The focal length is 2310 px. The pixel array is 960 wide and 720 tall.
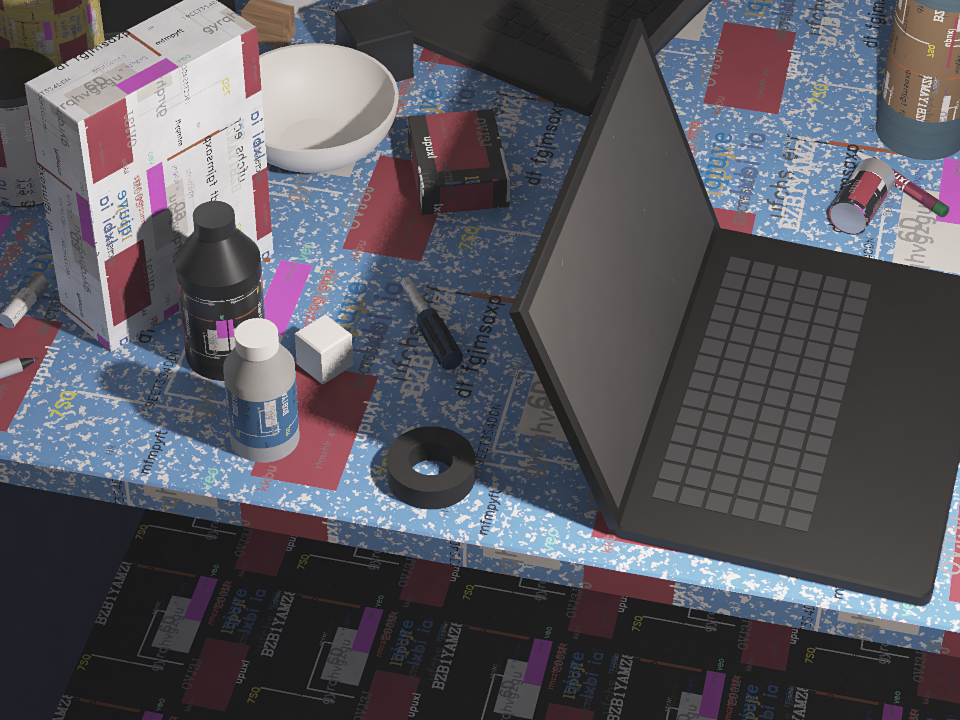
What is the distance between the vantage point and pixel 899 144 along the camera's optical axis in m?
1.92

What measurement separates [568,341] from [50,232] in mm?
419

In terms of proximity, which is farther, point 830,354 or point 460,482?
point 830,354

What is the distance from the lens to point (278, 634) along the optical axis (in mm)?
2739

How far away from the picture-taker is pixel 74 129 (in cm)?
159.9

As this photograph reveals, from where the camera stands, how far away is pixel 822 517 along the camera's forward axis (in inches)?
63.79

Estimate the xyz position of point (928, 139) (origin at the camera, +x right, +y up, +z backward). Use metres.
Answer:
(0.368, 0.181, -1.900)

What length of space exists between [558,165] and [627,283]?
0.27 m

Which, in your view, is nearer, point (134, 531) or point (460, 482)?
point (460, 482)

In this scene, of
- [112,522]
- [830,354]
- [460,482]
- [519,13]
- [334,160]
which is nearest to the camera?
[460,482]

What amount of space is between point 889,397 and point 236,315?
0.48 m

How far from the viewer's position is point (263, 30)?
2.01m

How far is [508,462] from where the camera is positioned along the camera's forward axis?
65.78 inches

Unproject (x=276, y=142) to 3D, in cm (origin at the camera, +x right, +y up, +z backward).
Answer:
(-16.9, 18.0, -191.8)

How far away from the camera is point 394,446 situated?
5.430 feet

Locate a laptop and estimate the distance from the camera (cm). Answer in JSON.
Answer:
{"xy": [739, 366], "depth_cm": 172.4}

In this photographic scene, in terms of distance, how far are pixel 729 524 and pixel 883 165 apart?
39.6 centimetres

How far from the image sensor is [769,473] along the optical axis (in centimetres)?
164.9
